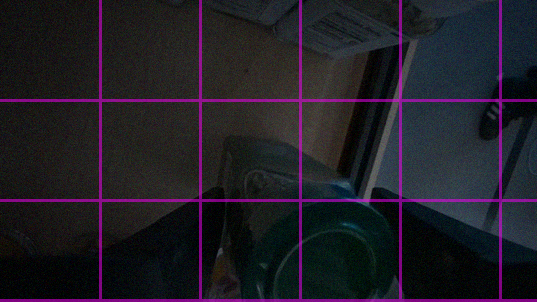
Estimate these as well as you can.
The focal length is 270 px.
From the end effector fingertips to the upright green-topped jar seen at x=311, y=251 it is 4.2 cm.
